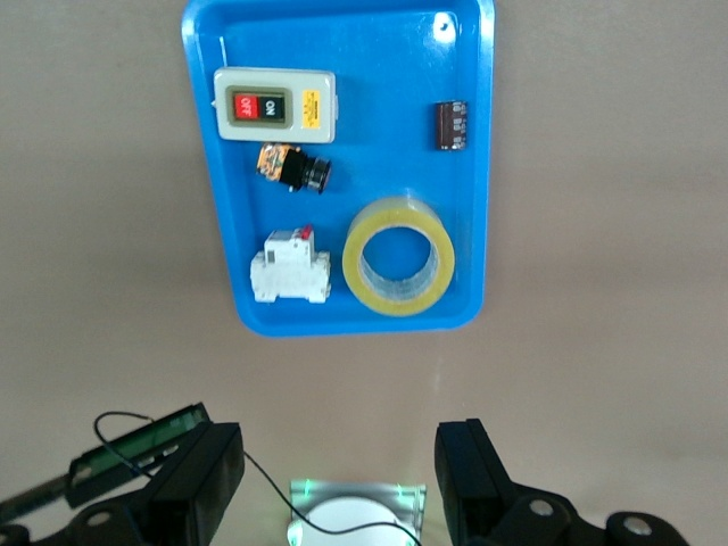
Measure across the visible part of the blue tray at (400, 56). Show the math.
True size ≈ 26.1 cm
Opposite edges: (209, 168), (488, 168)
Size in the image = 488 − 209 = 279 px
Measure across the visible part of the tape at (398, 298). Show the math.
True size ≈ 10.7 cm
Opposite edges: (342, 256), (454, 256)
Size in the image = 454 − 342 = 112 px
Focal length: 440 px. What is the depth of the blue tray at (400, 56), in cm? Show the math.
Distance = focal length × true size / size in the image = 440 × 26.1 / 279 = 41.2 cm
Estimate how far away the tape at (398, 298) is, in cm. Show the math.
Distance = focal length × true size / size in the image = 440 × 10.7 / 112 = 42.0 cm
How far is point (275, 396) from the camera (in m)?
0.56
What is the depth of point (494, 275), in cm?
48.6
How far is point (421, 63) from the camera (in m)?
0.40
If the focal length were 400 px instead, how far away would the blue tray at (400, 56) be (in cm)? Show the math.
Distance = focal length × true size / size in the image = 400 × 26.1 / 279 = 37.4 cm
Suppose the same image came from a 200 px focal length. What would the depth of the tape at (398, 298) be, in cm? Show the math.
Distance = focal length × true size / size in the image = 200 × 10.7 / 112 = 19.1 cm
